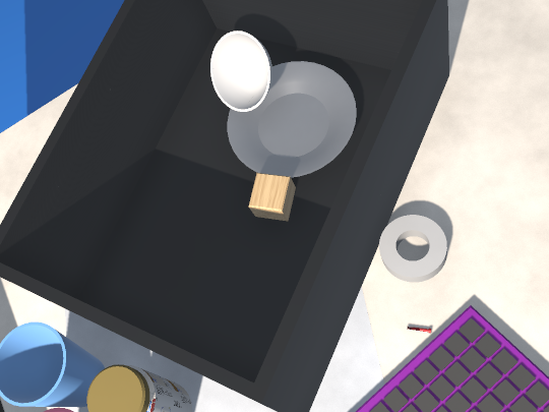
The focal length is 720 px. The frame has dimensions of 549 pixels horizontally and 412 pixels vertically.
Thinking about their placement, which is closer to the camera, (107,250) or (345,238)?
(345,238)

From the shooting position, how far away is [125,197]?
82.2 centimetres

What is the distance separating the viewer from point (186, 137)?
84.3 centimetres

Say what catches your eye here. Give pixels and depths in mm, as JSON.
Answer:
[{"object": "jar", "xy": [138, 404], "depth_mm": 610}, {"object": "bowl", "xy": [241, 71], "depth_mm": 818}, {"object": "block", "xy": [272, 196], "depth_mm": 753}, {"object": "plate", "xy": [295, 121], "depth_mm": 813}]

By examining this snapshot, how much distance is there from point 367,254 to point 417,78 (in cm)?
17.5

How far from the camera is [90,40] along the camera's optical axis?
1874 millimetres

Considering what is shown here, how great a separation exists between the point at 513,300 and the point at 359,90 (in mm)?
279

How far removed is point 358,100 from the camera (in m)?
0.81

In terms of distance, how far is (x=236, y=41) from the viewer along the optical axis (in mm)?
799

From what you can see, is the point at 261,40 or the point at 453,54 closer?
the point at 453,54

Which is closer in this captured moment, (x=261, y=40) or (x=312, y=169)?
(x=312, y=169)

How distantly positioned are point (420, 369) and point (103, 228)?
371 mm

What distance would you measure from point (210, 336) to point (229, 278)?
0.211 feet

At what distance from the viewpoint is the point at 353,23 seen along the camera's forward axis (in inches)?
29.76

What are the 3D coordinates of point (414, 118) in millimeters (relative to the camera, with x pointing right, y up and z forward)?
(134, 85, 708)

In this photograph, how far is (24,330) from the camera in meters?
0.68

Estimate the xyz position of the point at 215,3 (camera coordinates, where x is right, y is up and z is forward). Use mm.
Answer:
(-70, 237, 834)

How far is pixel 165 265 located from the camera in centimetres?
78.9
